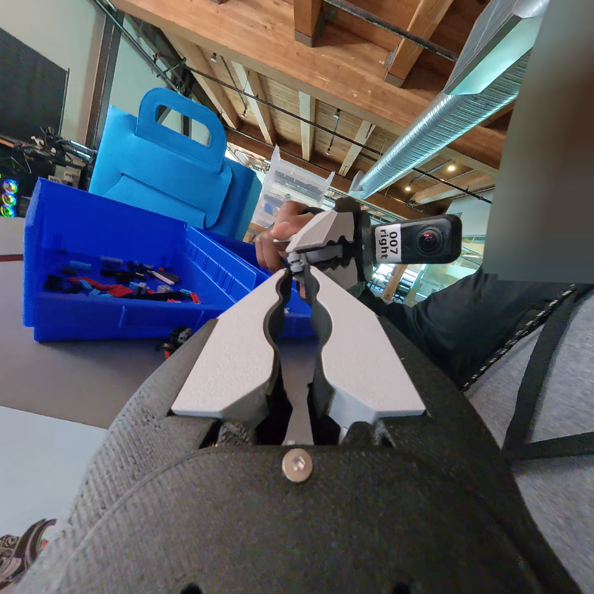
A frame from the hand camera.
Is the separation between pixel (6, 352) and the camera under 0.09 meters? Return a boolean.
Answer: false
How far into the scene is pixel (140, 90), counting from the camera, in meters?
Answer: 4.56
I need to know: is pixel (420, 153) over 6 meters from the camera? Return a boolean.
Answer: false
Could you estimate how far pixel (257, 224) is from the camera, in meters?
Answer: 1.74
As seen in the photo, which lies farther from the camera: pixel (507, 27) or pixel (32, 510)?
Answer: pixel (507, 27)
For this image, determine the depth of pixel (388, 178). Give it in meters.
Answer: 4.54
